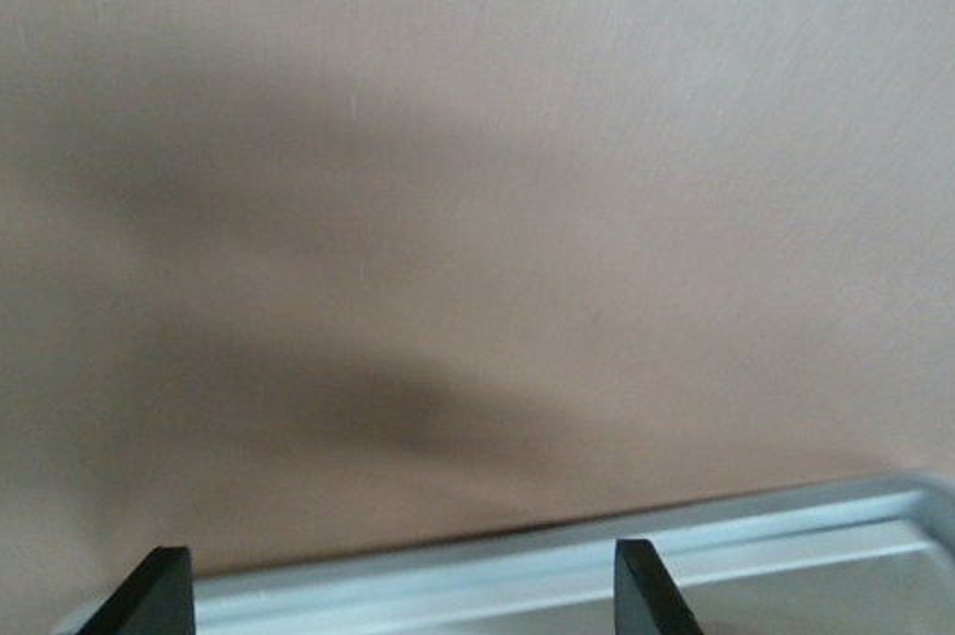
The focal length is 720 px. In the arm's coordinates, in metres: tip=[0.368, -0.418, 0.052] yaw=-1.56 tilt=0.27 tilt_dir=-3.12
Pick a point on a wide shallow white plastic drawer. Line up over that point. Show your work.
Wide shallow white plastic drawer: pixel (597, 567)
Spot straight below the gripper: (418, 421)
Offset right in the picture ≈ 0.054 m
Offset up in the picture ≈ -0.042 m
Picture right, in the arm's axes = (cos(yaw), sin(yaw)) = (cos(-1.56), sin(-1.56)) = (0.011, -1.000)
Picture up, in the arm's axes = (-sin(yaw), cos(yaw)) = (1.000, 0.011)
Move = offset right · picture right + offset up · picture up = 0.054 · (0.011, -1.000) + (-0.042) · (1.000, 0.011) = (-0.041, -0.054) m
Target = tip + move = (0.368, -0.418) + (-0.041, -0.054) = (0.327, -0.472) m
Distance to move = √((-0.041)² + (-0.054)²) = 0.068 m
Lined up to begin with (within 0.02 m)? 0.068 ≥ 0.02, so no
